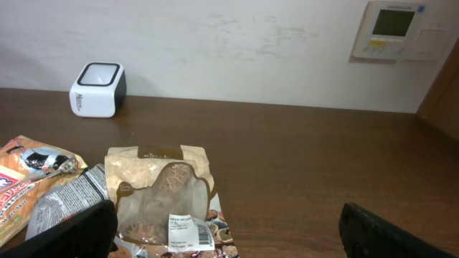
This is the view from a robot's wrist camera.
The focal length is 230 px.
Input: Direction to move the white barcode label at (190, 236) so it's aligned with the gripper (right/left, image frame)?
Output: right
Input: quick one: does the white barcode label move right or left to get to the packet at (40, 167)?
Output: left
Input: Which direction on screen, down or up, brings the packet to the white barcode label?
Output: down
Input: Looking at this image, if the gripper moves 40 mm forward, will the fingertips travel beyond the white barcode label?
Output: no
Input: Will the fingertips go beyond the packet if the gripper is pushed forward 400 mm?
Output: yes
